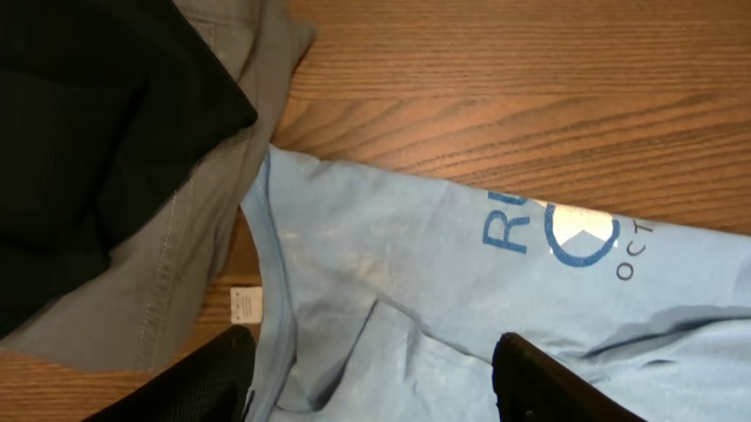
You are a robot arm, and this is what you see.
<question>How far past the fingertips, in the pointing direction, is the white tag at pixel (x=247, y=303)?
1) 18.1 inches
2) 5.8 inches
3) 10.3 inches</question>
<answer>2</answer>
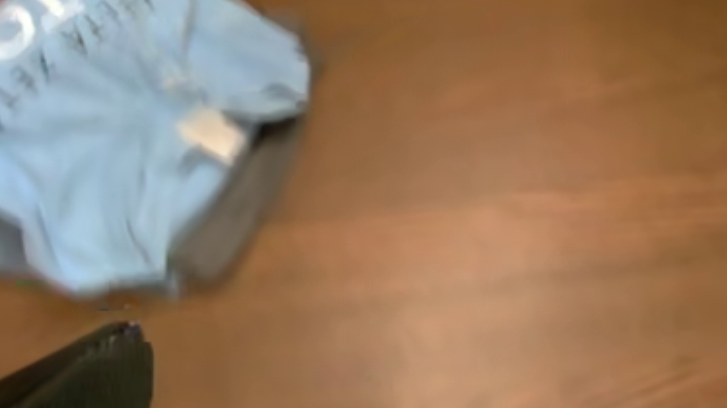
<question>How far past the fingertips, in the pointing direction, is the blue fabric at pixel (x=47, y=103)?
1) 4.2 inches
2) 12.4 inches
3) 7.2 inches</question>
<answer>2</answer>
